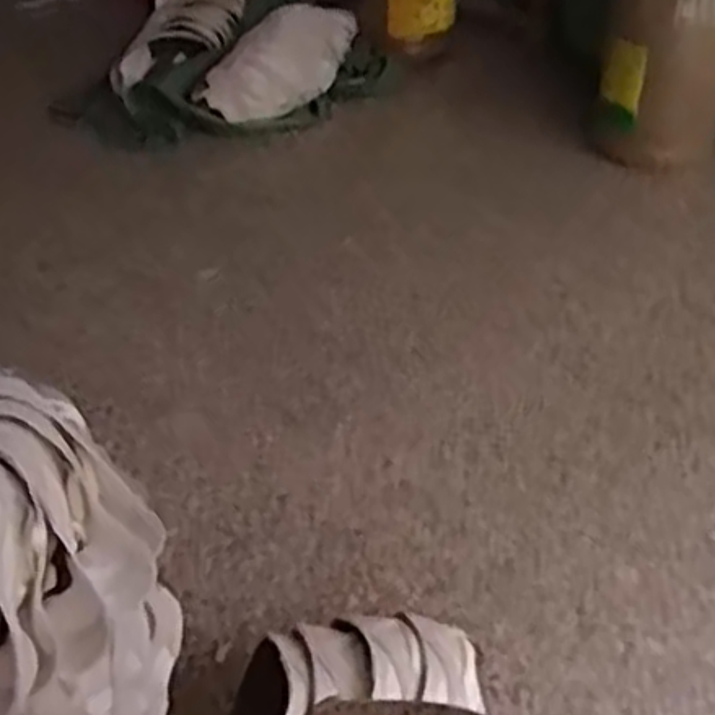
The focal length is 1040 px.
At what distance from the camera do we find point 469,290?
1438 millimetres

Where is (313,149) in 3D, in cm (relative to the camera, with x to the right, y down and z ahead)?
(-7.3, -34.3, 170.8)

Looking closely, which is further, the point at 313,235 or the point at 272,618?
the point at 313,235

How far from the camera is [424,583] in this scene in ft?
3.441

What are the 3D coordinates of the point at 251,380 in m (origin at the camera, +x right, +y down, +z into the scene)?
(-0.133, 0.029, 1.301)

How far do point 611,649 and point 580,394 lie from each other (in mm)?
356

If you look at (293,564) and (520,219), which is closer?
(293,564)

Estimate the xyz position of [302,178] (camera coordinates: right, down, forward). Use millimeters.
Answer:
(-89, -286, 1657)

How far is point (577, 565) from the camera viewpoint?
3.489 feet

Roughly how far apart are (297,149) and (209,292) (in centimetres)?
36.7

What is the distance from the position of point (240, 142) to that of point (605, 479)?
850mm

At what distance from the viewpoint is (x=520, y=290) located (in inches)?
56.12

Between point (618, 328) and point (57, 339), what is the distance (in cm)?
72.0

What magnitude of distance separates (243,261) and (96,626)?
847 millimetres

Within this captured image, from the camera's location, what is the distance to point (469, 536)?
1092 mm

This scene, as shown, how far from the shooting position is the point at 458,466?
1161 mm

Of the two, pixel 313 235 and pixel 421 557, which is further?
pixel 313 235

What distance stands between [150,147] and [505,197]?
0.576m

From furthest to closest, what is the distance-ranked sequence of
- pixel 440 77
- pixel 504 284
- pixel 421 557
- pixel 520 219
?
pixel 440 77 → pixel 520 219 → pixel 504 284 → pixel 421 557

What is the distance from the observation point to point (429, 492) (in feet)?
3.714

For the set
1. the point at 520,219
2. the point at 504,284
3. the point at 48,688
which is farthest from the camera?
the point at 520,219

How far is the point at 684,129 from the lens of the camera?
1.672 meters

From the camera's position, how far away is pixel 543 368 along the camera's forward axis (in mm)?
1297
